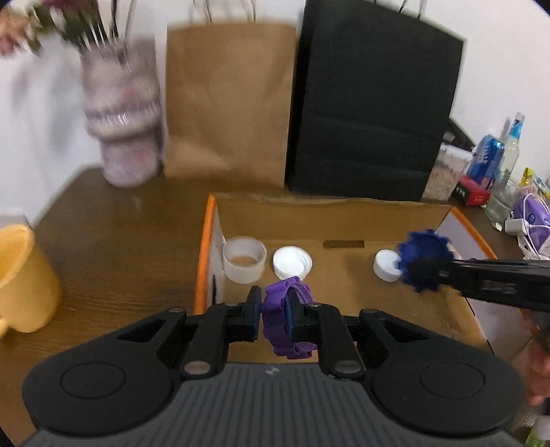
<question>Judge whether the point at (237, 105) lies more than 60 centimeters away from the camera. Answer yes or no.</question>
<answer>No</answer>
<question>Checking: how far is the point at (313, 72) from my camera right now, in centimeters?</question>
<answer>I'd estimate 29.4 centimeters.</answer>
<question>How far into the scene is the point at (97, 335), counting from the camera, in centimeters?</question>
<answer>Approximately 19.0 centimeters.</answer>
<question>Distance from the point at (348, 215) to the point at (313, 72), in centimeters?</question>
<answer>I get 19.5 centimeters.</answer>
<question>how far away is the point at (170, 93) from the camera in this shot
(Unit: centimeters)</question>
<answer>I'd say 34.9 centimeters.</answer>
